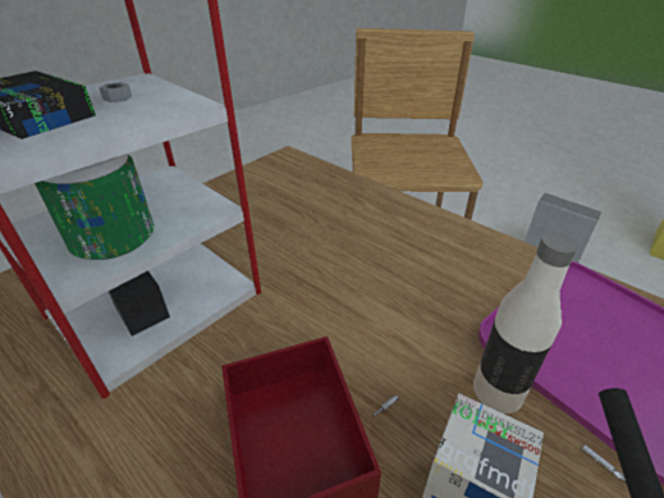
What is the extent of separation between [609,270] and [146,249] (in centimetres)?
182.0

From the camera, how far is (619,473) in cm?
41.4

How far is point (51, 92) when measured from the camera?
38.6 cm

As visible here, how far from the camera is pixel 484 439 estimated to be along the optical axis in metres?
0.33

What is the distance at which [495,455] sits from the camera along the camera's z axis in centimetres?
31.8

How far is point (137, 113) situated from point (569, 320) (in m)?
0.61

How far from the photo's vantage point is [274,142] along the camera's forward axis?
2.62m

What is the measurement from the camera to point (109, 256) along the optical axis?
45.2cm

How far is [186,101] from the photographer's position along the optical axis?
1.507 ft

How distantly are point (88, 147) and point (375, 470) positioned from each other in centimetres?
38.2

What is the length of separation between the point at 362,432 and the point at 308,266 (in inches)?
12.41

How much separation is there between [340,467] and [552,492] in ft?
0.70

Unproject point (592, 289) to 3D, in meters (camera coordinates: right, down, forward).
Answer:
(0.412, 0.064, 0.618)

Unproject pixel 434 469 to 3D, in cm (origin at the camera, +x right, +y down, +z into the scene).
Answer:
(8.1, 17.1, 32.3)

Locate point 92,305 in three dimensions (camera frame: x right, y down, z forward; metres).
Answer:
(-0.330, 0.076, 0.594)

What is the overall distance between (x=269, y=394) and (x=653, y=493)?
14.47 inches

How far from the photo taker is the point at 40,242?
19.06 inches

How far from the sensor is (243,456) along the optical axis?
442 millimetres
